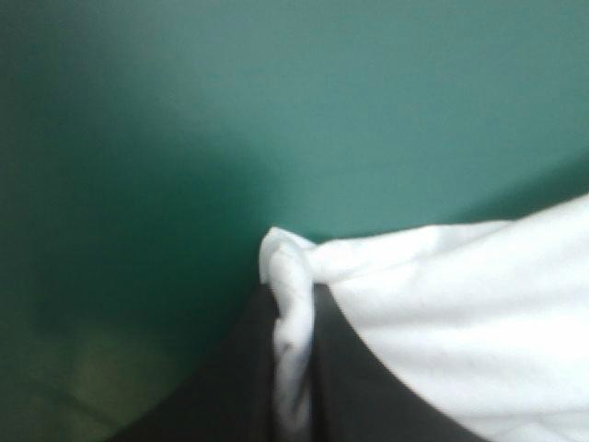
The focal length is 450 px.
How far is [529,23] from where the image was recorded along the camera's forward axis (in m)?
0.127

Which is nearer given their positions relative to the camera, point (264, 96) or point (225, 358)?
point (225, 358)

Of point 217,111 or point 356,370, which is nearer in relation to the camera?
point 356,370

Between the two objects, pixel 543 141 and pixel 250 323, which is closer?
pixel 250 323

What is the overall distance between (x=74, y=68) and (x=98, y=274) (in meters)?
0.052

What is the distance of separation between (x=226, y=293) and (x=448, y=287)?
0.061 meters

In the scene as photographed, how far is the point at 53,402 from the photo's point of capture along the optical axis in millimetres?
119

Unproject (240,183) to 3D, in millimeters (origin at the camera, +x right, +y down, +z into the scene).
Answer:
(-13, -4, 120)

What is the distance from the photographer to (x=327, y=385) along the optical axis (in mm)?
74

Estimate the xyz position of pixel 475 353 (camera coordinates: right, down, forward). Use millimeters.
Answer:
(52, 44, 129)

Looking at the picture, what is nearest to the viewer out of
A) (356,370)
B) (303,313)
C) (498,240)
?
(356,370)

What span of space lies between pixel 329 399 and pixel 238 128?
0.072 meters

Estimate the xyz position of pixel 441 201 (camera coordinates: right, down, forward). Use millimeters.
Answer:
(42, 1, 128)

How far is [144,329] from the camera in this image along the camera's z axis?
0.120 m

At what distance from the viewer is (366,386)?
0.073 metres

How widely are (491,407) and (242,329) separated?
8.5cm

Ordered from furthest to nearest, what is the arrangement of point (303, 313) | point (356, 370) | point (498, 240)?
point (498, 240)
point (303, 313)
point (356, 370)

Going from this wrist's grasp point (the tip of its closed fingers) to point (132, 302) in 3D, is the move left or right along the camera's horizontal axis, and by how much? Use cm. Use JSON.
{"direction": "left", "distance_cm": 4.3}

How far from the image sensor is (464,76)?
12.6cm

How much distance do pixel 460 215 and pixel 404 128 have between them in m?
0.029

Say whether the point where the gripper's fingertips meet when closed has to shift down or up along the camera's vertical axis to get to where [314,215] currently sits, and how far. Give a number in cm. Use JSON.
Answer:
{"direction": "up", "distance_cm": 2.7}

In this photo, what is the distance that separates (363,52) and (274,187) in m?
0.043

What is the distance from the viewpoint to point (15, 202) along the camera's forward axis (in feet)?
0.374

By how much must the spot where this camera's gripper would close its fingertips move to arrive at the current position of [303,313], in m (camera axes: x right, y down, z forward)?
(0.001, -0.006, -0.020)

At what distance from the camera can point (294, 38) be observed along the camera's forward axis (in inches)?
4.70

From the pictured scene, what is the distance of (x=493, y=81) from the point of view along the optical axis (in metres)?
0.127

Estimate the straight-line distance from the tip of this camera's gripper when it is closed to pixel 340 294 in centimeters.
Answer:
1.3
